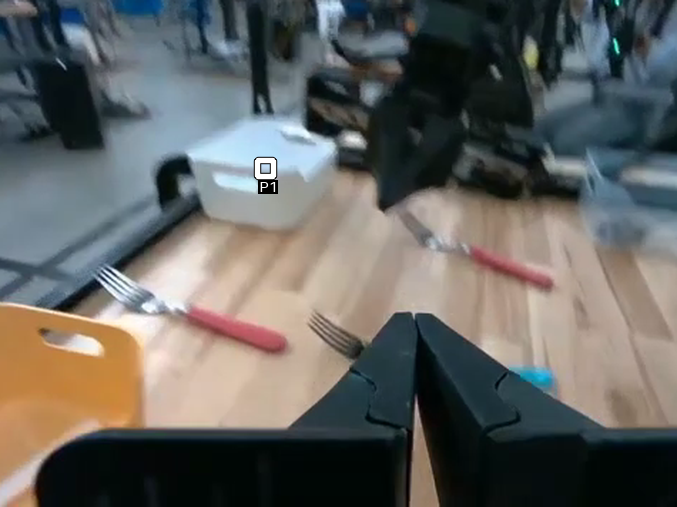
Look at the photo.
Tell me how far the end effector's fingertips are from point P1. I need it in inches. approximately 17.3 inches
